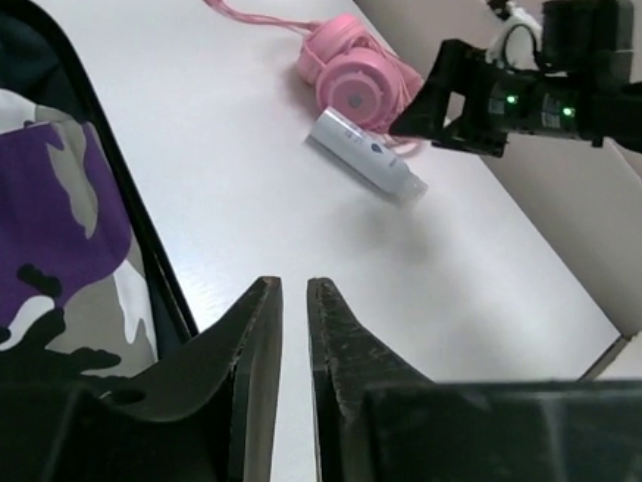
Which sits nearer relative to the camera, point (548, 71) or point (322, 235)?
point (548, 71)

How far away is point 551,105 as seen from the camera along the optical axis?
48.8 cm

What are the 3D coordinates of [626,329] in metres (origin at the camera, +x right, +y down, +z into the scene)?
(0.438, 0.127, 0.827)

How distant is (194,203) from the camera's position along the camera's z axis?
56.8 cm

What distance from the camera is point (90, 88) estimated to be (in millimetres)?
428

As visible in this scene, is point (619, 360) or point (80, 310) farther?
point (619, 360)

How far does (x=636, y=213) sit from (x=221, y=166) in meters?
0.562

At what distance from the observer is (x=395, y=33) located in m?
0.968

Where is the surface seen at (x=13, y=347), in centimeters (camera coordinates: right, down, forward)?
(-18.2, 6.3, 33.7)

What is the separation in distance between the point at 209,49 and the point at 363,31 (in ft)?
0.637

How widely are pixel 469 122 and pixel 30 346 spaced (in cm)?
42.4

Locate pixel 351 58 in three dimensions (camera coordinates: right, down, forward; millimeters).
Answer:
(37, -219, 683)

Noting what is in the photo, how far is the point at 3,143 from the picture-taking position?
386 mm

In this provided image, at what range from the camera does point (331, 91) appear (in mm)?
703

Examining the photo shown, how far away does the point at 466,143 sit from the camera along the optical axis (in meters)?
0.583

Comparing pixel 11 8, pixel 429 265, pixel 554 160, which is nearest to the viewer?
pixel 11 8

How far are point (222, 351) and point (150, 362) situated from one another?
0.295 meters

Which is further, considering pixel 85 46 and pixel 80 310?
pixel 85 46

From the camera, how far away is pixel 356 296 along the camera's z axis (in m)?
0.606

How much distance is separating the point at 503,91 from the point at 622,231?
0.397m

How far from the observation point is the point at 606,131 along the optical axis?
0.463 meters

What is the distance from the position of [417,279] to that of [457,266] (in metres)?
0.075

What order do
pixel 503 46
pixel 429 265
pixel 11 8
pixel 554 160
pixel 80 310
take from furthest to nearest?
1. pixel 554 160
2. pixel 429 265
3. pixel 503 46
4. pixel 11 8
5. pixel 80 310
